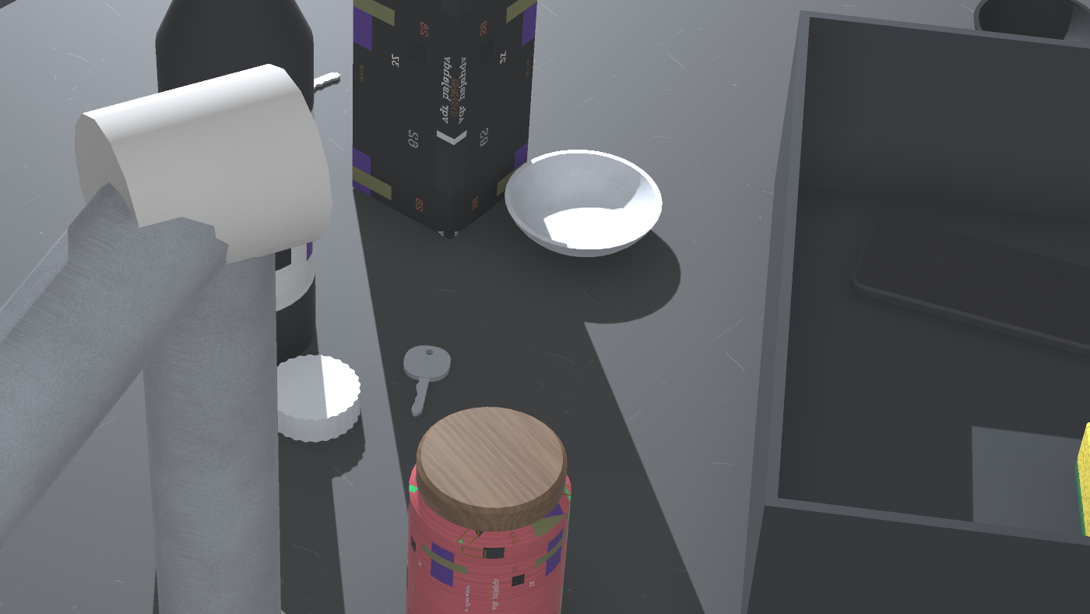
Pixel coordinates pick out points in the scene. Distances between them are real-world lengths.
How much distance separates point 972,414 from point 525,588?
0.31 meters

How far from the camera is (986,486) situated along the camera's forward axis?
4.137 feet

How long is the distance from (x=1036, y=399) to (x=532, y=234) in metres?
0.28

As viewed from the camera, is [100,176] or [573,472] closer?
[100,176]

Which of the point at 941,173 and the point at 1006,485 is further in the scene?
the point at 941,173

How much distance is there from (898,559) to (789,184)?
235 mm

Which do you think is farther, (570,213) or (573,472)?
(570,213)

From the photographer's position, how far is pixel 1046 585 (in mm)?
1092

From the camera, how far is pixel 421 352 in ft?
4.31

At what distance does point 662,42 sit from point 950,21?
0.19m

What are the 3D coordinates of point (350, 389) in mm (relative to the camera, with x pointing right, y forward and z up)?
(-99, 1270, -42)

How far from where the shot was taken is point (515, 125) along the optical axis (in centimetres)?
138.8

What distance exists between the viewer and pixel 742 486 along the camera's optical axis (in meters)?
1.26

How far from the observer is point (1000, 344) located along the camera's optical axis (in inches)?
52.87

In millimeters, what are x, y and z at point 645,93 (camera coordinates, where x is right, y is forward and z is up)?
(61, 1499, 128)

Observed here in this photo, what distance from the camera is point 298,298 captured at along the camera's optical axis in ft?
4.21

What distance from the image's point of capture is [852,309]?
135.7 cm
